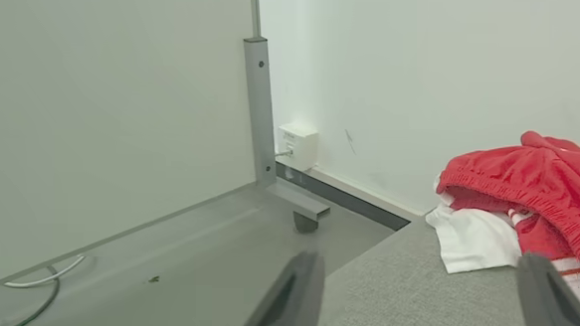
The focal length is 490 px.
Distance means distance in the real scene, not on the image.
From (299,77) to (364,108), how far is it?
185mm

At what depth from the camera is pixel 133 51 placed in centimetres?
86.4

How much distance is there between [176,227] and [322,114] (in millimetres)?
393

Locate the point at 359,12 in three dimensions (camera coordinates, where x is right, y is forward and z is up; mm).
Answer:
(136, 969, 283)

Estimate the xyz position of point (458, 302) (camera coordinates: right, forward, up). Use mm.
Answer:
(118, 322, -98)

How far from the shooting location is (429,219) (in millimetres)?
434

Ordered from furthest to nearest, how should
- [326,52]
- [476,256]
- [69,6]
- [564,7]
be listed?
[326,52], [69,6], [564,7], [476,256]

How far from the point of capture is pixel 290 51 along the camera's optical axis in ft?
3.681

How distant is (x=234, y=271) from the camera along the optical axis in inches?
36.92

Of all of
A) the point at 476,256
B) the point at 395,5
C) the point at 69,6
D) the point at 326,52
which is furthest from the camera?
the point at 326,52

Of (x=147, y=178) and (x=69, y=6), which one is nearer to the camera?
(x=69, y=6)

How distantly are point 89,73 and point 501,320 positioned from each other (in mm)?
724

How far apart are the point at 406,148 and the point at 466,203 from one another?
563mm

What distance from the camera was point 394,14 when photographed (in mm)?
911

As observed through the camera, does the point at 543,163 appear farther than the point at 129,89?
No

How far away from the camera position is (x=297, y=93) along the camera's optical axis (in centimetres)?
115.1

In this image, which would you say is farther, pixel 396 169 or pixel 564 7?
pixel 396 169

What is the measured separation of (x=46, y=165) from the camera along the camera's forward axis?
82.2 centimetres

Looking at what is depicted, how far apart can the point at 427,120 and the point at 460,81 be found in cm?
10.2

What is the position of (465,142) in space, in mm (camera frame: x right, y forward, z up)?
(316, 859, 43)

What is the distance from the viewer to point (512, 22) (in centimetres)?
75.0

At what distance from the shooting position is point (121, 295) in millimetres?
894

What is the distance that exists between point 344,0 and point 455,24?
246 millimetres
